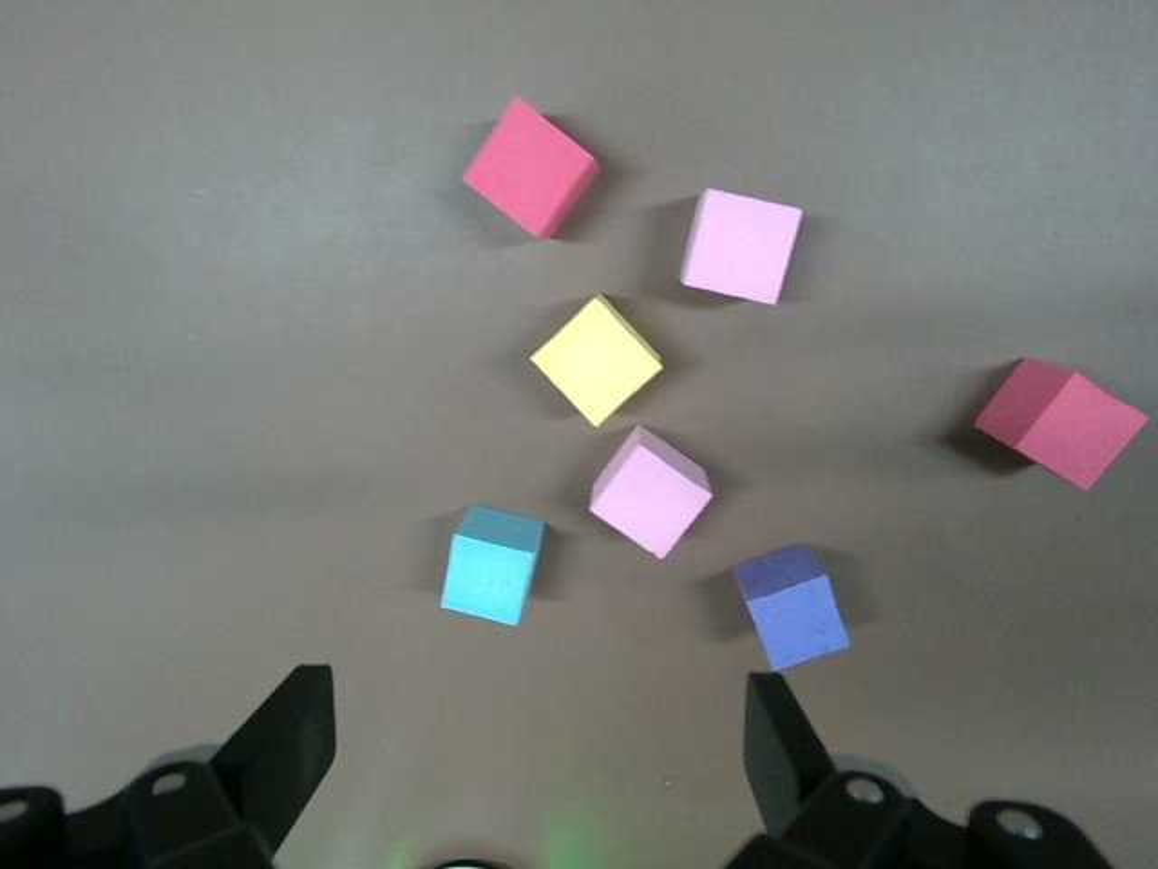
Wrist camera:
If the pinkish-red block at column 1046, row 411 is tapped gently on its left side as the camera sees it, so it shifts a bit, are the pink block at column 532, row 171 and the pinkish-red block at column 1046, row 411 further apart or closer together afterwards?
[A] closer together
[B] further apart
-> B
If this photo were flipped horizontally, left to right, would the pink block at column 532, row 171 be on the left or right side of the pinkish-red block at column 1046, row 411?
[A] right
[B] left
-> A
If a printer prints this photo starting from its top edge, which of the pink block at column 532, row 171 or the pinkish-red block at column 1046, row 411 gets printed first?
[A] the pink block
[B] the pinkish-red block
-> A
